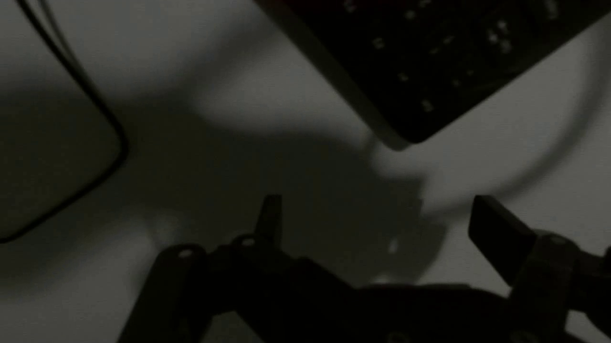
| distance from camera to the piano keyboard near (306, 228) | Piano keyboard not found |
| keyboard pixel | (419, 72) |
